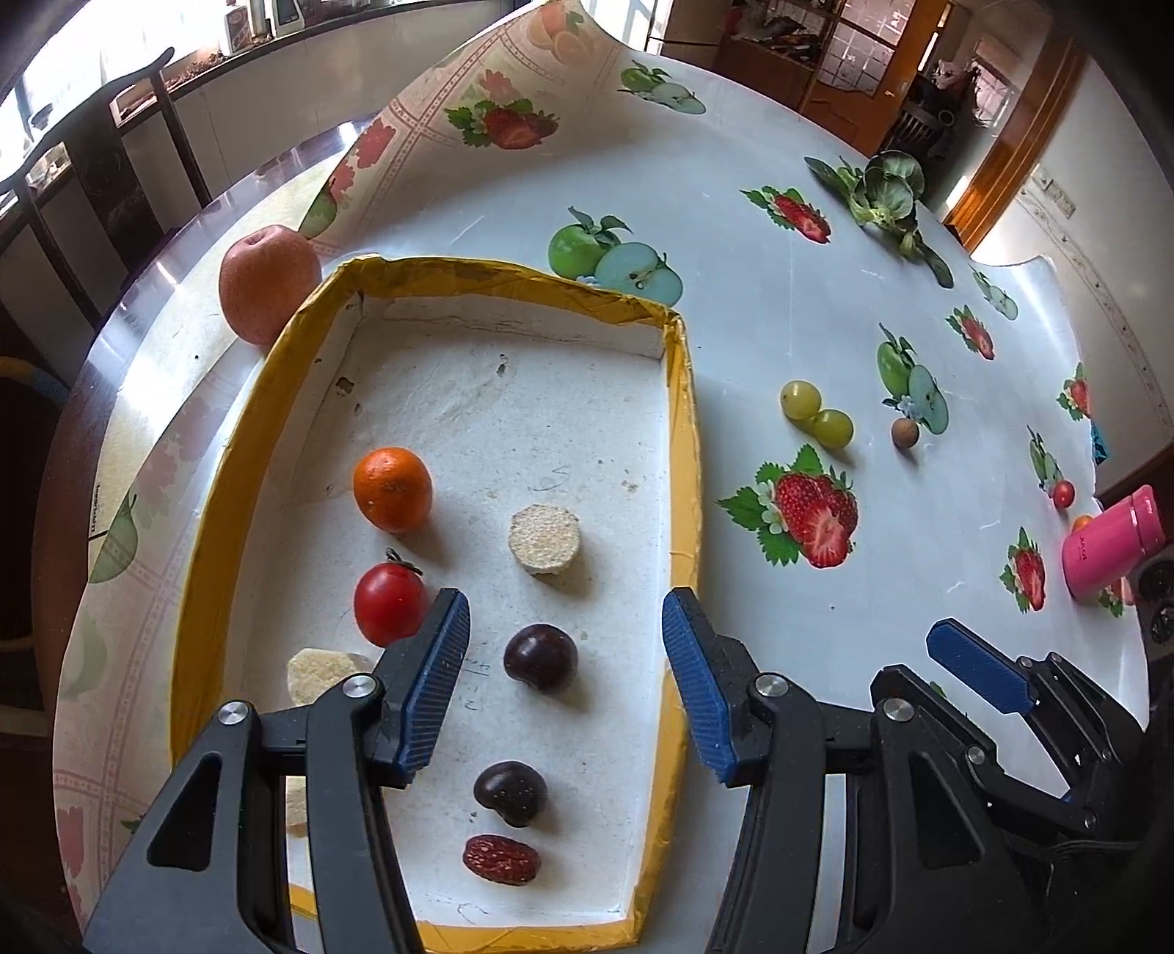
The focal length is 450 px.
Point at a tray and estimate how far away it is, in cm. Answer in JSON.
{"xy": [527, 389], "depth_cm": 23.2}
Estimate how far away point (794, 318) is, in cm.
27.4
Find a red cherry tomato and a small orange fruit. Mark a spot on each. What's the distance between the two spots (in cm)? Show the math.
Red cherry tomato: at (389, 594), depth ~ 15.6 cm
Small orange fruit: at (393, 485), depth ~ 17.0 cm
Offset in the image plane ~ 4.1 cm
Depth offset = 17.0 - 15.6 = 1.4 cm
Straight-line distance = sqrt(offset in the image plane**2 + depth offset**2) = sqrt(4.1**2 + 1.4**2) = 4.3 cm
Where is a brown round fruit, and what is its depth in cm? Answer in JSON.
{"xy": [271, 269], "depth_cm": 19.4}
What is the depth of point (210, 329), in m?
0.272
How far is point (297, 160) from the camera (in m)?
0.392
